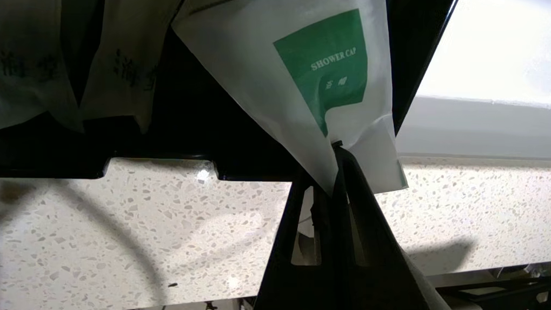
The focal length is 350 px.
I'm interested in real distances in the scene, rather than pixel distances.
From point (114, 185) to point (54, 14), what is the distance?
3.89 inches

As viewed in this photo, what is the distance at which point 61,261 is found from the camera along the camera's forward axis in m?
0.219

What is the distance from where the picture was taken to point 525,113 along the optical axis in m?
0.389

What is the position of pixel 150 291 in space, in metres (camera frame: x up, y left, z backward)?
(-0.098, 0.089, -0.251)

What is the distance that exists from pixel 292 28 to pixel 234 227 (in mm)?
160

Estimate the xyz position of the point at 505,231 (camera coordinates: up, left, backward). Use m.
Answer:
(-0.075, -0.225, -0.324)

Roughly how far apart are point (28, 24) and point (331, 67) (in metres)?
0.101

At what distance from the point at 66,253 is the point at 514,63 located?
0.460 meters

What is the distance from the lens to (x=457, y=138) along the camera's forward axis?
303 mm

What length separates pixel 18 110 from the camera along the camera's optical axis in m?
0.136

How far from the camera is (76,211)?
203mm

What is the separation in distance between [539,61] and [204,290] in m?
0.435

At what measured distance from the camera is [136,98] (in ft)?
0.455

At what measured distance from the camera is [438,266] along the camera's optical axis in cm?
32.7

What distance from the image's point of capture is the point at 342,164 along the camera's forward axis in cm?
12.0

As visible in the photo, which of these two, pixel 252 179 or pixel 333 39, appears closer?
pixel 333 39

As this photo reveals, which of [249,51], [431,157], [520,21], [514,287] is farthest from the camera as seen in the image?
[514,287]

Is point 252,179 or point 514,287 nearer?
point 252,179

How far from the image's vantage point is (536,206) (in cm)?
31.3

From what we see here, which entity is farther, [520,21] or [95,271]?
[520,21]

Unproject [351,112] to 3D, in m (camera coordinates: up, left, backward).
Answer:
(0.015, -0.027, -0.125)

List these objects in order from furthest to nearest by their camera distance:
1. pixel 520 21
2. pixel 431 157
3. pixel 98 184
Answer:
pixel 520 21, pixel 431 157, pixel 98 184

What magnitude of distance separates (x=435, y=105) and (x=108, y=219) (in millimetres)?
312
